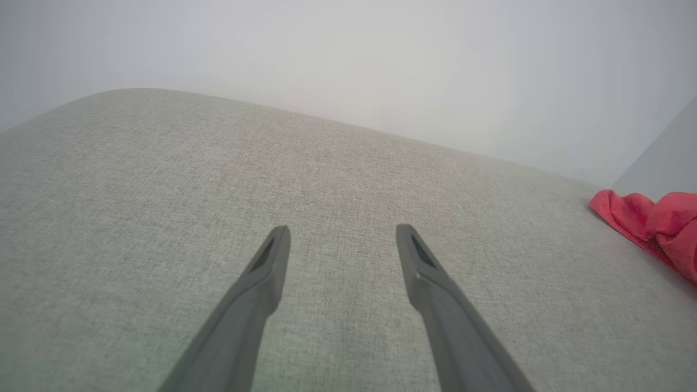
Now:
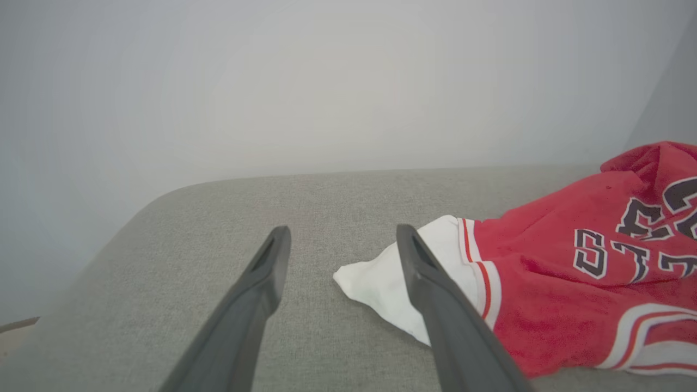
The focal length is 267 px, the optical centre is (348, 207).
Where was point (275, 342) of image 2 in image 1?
[160, 262]
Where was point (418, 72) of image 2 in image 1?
[436, 31]
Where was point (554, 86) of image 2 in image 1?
[571, 91]
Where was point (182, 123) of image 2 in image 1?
[157, 18]
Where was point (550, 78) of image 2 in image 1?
[570, 82]
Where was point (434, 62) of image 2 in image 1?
[455, 25]
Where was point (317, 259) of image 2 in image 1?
[255, 187]
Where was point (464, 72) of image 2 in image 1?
[484, 46]
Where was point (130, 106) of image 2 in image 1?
out of view
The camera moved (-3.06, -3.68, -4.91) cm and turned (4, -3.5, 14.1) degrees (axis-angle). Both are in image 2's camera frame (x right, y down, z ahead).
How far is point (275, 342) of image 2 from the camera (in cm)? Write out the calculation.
Match in image 1: (160, 262)
Lens distortion: small
Without the rotation = (160, 262) rotated by (-4, 3.5, -14.1) degrees = (200, 321)
Parallax in x = 200 - 275 = -75 px
Pixels from centre = 200 - 348 = -148 px
Depth = (focal length * move right - pixels from centre * move ahead) / parallax = (267 * (-3.06) - (-148) * (-4.91)) / (-75) = (-817.02 - 726.68) / (-75) = -1543.7 / (-75) = 20.6 cm
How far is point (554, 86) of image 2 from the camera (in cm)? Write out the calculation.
Match in image 1: (571, 91)
Lens distortion: too large to triangulate
Depth ~ 52.1 cm
